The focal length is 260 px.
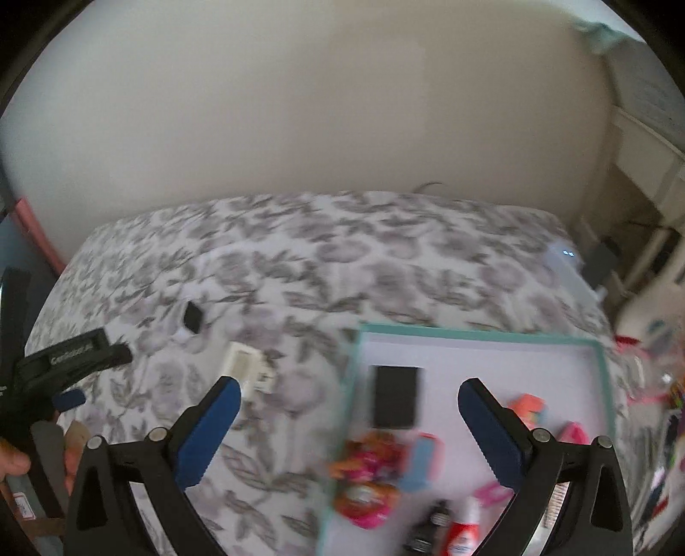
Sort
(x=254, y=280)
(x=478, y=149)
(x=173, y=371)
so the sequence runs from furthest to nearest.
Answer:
(x=478, y=149)
(x=254, y=280)
(x=173, y=371)

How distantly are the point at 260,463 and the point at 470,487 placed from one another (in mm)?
191

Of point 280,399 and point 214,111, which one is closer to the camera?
point 280,399

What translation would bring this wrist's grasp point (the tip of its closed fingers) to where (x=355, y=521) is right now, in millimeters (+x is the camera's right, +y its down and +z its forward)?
(5, 124, 13)

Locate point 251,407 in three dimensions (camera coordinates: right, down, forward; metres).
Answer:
(-0.094, 0.105, 0.233)

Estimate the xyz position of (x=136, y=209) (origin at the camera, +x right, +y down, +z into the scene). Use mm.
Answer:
(-589, -256, 528)

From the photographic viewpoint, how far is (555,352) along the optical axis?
23.1cm

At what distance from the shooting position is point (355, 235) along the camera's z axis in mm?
363

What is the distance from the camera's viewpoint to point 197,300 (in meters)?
0.316

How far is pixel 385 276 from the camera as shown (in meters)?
0.312

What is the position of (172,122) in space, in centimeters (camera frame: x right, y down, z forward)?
(-35.8, -36.8, 35.7)

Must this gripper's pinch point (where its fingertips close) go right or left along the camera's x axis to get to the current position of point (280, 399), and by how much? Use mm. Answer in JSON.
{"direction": "left", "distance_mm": 66}

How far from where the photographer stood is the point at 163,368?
0.855 feet

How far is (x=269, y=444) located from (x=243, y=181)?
0.477m

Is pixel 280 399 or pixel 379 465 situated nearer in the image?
pixel 379 465

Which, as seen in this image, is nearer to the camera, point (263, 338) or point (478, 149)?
point (263, 338)

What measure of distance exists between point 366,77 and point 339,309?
362 mm

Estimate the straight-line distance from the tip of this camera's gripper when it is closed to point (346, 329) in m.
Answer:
0.143

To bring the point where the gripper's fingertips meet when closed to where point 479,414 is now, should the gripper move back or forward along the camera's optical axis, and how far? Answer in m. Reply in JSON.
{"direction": "back", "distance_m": 0.045}

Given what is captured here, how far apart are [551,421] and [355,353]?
0.720 feet

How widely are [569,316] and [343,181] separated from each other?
1.425 feet

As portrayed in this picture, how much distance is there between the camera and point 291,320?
0.908ft

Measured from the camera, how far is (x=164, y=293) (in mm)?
318

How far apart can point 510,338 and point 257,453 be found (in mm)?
270

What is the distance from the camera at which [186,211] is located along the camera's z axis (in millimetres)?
472

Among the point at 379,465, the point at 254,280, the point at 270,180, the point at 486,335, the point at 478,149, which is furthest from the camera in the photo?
the point at 270,180

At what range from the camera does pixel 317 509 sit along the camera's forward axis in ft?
0.569
